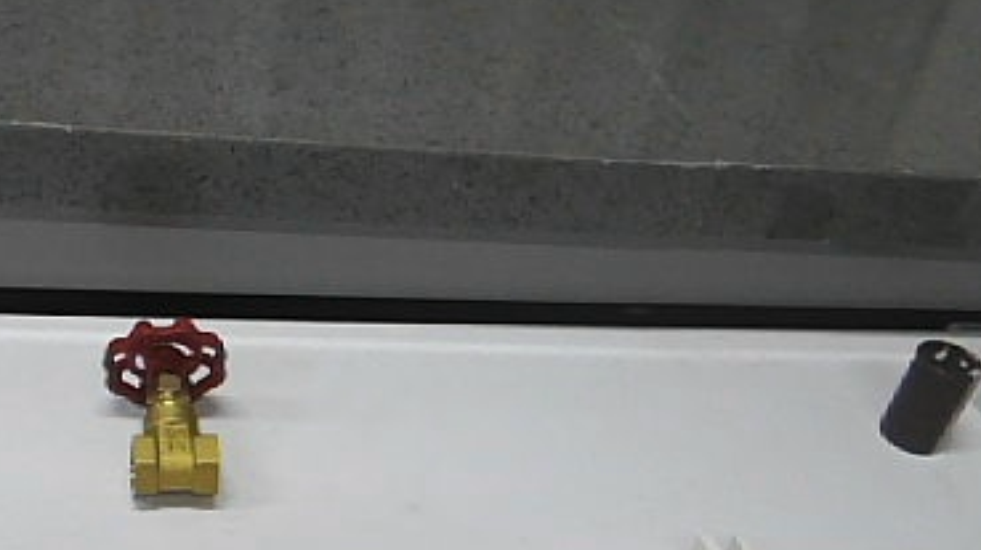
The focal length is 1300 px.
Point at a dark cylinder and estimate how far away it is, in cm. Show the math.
Pixel: (939, 381)
Edges: (904, 447), (957, 345)
Size in the image = sqrt((957 - 904)^2 + (447 - 345)^2) = 115 px
Real size ≈ 5.1 cm
Depth = focal length * real size / size in the image = 1300 * 5.1 / 115 = 57.7 cm
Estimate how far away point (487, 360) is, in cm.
63.3
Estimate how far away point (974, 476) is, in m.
0.608
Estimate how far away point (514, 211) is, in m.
0.612
